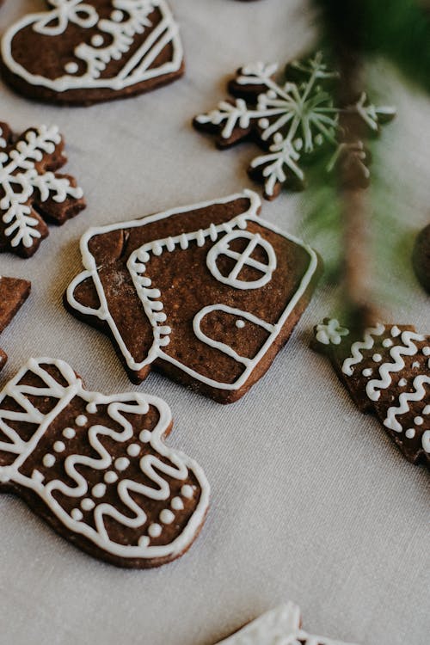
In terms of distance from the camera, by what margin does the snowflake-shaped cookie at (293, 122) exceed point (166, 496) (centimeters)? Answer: 6 centimetres
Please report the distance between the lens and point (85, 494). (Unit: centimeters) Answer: 33 centimetres
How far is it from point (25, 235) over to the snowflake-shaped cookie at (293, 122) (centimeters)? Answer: 10 centimetres
